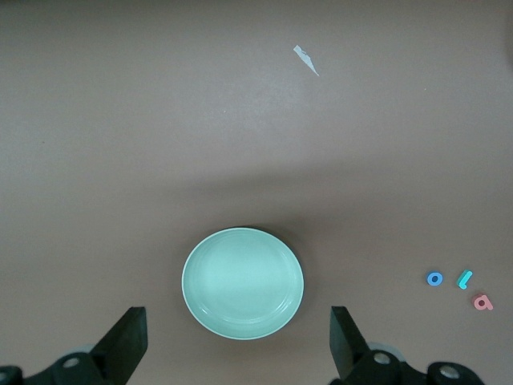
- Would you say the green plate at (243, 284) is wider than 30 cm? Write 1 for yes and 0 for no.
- 0
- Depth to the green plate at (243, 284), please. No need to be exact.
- Around 0.53 m.
